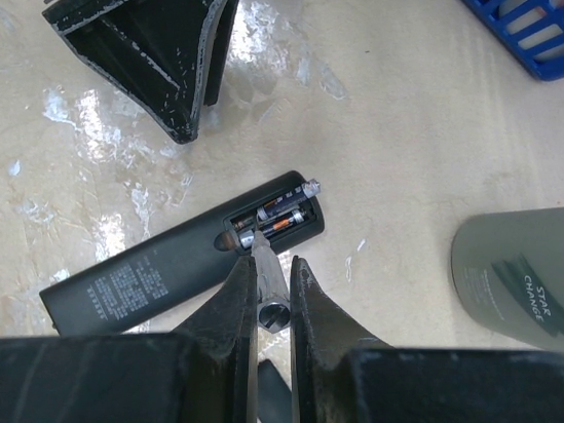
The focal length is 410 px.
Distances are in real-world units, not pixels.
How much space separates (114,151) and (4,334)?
136mm

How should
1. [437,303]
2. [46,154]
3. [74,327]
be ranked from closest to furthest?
[74,327]
[46,154]
[437,303]

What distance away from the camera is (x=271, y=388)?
26.3 cm

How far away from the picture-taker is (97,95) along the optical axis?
0.878 feet

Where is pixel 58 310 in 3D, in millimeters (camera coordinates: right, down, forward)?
(-136, 60, 241)

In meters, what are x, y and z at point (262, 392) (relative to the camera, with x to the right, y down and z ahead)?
(-0.013, 0.118, 0.261)

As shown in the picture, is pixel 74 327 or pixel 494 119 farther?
pixel 494 119

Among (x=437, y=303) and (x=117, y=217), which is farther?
(x=437, y=303)

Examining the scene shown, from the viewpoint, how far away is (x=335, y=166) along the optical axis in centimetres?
28.5

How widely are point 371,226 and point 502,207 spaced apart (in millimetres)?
103

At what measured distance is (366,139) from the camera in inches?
11.39

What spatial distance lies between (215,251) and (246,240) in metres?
0.02

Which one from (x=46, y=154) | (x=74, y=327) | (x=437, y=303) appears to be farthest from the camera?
(x=437, y=303)

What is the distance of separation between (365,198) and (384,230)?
2.7 centimetres

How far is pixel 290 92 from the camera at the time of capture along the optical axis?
0.28m

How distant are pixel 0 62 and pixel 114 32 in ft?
0.49

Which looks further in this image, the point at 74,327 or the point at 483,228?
the point at 483,228

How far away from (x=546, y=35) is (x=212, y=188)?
0.808 ft

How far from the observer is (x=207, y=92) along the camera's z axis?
0.782ft

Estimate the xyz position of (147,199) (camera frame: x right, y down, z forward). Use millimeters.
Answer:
(-89, -8, 268)

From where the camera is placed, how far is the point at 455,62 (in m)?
0.30

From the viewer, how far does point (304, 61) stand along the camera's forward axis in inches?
11.30

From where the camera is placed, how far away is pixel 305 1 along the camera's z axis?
0.950ft
